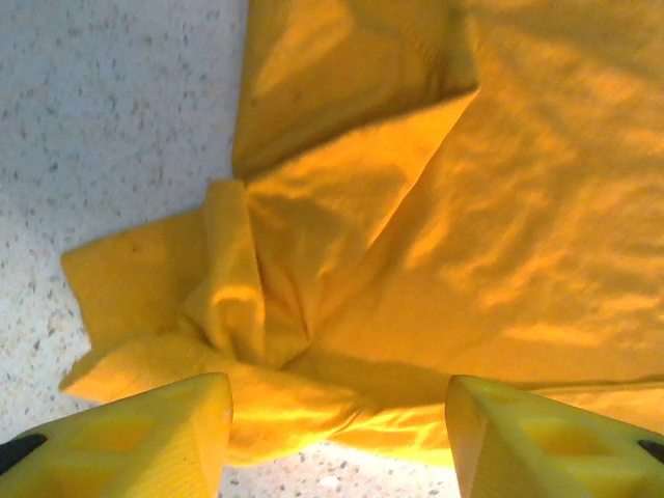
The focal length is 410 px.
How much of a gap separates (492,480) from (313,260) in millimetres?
122

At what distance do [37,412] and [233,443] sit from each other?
0.105 m

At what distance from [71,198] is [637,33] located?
29.0cm

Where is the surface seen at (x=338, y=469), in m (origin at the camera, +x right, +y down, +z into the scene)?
(0.003, 0.106, 0.193)

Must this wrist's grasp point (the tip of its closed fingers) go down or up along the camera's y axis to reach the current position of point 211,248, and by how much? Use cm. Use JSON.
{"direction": "up", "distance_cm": 3.4}

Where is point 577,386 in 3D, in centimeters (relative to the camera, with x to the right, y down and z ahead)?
(12.4, 7.0, 20.1)

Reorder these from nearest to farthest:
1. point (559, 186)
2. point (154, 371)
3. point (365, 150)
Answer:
1. point (154, 371)
2. point (365, 150)
3. point (559, 186)

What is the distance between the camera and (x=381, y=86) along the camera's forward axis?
18.7 cm

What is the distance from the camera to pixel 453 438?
8.8 centimetres

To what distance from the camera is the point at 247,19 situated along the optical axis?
191 mm

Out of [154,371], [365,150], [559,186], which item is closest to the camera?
[154,371]

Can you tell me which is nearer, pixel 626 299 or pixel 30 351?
pixel 30 351

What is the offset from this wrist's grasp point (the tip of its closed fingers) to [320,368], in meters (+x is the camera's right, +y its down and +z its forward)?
(-0.007, 0.022, 0.096)

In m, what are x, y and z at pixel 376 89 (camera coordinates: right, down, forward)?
(0.020, -0.073, 0.186)

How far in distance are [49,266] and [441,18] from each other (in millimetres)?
217

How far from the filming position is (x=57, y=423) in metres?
0.067

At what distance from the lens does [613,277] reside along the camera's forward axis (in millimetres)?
204

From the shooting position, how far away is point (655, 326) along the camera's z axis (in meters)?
0.205

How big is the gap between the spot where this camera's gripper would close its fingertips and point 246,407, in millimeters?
63

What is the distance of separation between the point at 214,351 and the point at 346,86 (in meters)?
0.129

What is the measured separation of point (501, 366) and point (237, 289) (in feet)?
0.445

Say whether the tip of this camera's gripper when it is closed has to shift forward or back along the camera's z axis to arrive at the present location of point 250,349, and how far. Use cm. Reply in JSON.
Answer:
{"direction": "forward", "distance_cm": 5.9}

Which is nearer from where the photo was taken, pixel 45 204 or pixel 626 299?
pixel 45 204

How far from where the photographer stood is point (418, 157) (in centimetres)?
18.5

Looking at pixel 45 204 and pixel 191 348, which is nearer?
pixel 191 348

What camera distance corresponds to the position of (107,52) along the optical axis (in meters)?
0.187

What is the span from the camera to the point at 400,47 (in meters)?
0.191
